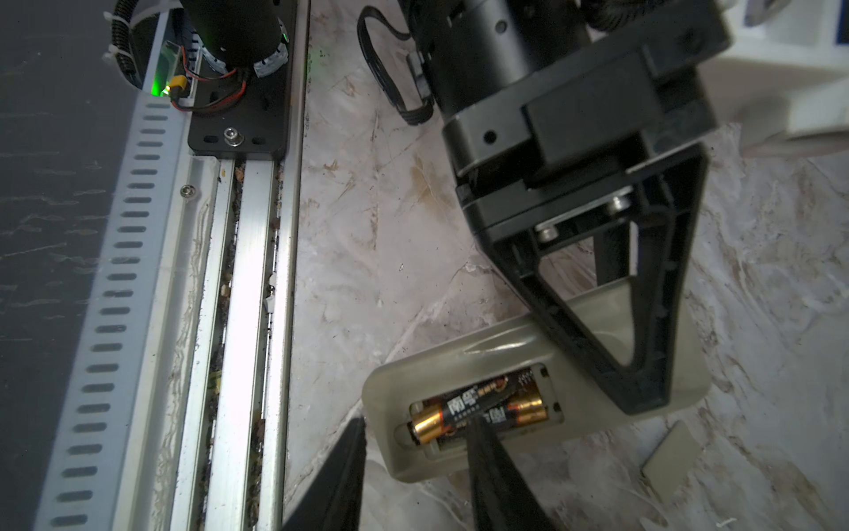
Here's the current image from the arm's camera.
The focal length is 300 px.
Left or right: which way does the small flat pale cover plate at (x=673, y=452) travel to reach the metal rail at (x=244, y=275) in this shot?
(A) left (B) right
(A) left

In this frame, does nudging the pale remote control at (x=483, y=350) right put more distance between it and the gripper?
(A) Yes (B) No
(A) Yes

To get to the small flat pale cover plate at (x=673, y=452), which way along the depth axis does the pale remote control at (x=483, y=350) move, closer to the camera or farther from it?
(A) closer (B) farther
(B) farther

The pale remote control at (x=483, y=350) remains still. In the picture, must the small flat pale cover plate at (x=673, y=452) travel down or up to get to it?
(A) up (B) down
(A) up

Considering only the image's vertical axis, to reach the small flat pale cover plate at (x=673, y=452), which way does the metal rail at (x=244, y=275) need to move?
(A) down (B) up
(A) down

